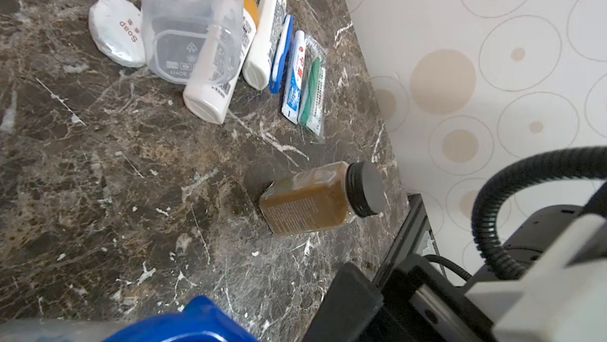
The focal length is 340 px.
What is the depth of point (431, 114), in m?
0.624
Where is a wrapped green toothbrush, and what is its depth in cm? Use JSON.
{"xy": [312, 94], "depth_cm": 40.7}
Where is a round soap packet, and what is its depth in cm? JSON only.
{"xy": [115, 30], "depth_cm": 23.2}
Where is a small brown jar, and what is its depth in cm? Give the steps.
Pixel: (318, 199)
Opposite edges: (263, 215), (382, 181)
Span in the image = √((382 - 263)² + (215 - 181)²) = 124 px
Actual span ≈ 11.1 cm
Distance from the camera = focal length · actual span / span in the image = 340 · 11.1 / 124 = 30.4 cm
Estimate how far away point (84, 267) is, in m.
0.203
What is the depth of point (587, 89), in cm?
50.0
